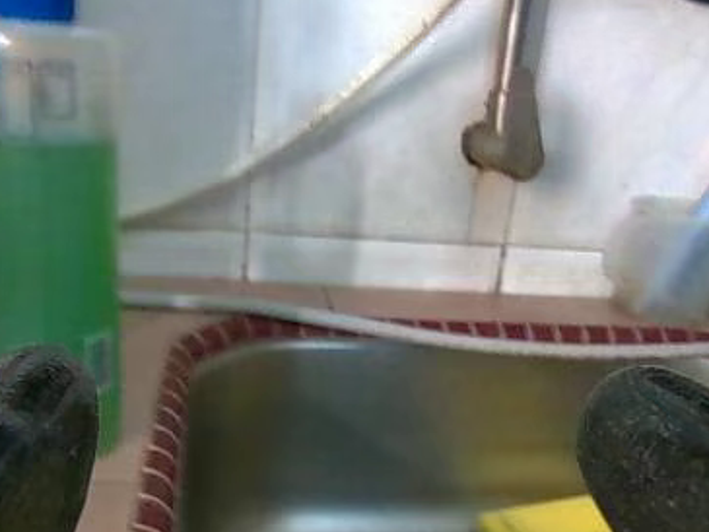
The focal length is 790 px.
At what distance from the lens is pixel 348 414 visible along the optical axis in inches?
20.19

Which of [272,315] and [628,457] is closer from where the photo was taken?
[628,457]

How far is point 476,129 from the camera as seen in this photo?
1.776 feet

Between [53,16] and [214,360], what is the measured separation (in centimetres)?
22.9

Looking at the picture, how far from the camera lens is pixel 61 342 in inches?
11.59

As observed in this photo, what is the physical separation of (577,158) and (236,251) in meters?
0.25

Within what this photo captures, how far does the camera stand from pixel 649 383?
0.10m

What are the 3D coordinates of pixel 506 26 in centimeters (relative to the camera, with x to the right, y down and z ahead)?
(9.5, -15.2, 52.0)

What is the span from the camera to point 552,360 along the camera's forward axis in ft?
1.71

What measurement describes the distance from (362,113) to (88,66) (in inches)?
11.28

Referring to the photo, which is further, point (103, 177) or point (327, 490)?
point (327, 490)

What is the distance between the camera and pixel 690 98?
1.909 feet

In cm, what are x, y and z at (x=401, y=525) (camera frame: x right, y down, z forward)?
(3.2, 18.0, 53.2)

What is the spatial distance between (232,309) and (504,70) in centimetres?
23.3

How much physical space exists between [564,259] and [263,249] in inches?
8.87

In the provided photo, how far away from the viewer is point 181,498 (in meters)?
0.32

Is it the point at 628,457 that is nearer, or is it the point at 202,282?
the point at 628,457

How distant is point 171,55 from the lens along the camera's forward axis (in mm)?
516

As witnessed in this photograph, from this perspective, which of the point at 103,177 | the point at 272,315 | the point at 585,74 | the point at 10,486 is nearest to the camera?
the point at 10,486

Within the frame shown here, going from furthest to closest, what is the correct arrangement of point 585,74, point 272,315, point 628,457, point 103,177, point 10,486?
point 585,74
point 272,315
point 103,177
point 628,457
point 10,486

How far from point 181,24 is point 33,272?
278mm

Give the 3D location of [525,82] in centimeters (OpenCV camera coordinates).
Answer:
(10.1, -10.9, 49.0)

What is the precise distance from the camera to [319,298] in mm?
549
